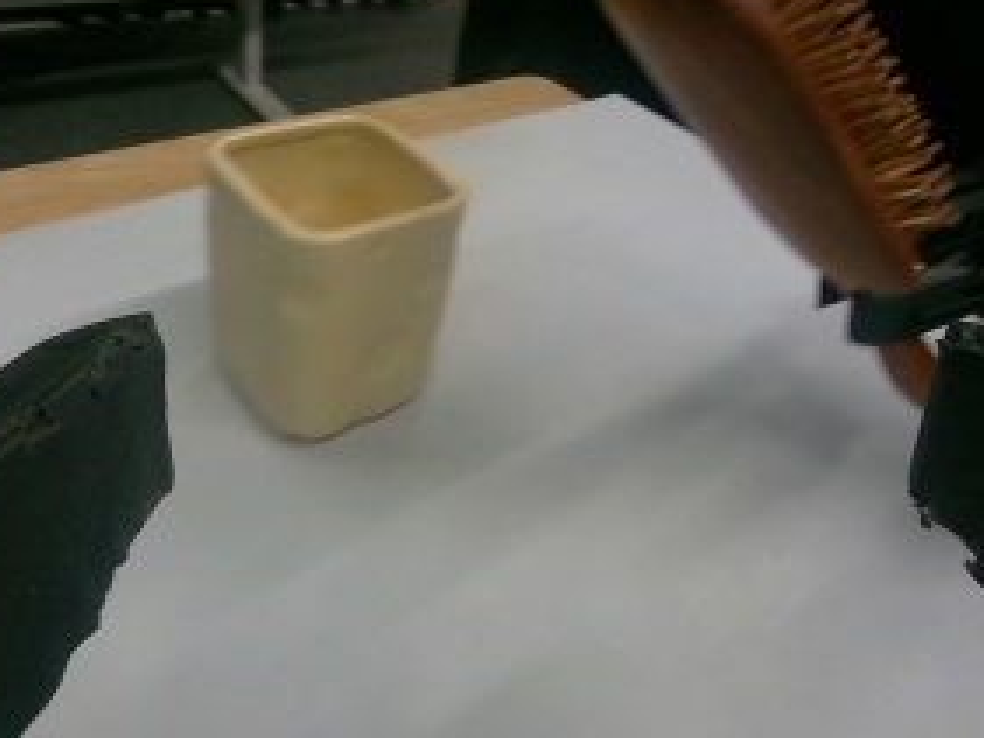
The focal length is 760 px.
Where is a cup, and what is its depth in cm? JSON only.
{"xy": [330, 204], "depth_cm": 34.9}
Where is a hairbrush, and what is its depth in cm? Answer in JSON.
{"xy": [740, 12], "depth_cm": 18.1}
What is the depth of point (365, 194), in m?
0.35
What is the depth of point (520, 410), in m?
0.37
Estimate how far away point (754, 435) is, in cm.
38.9
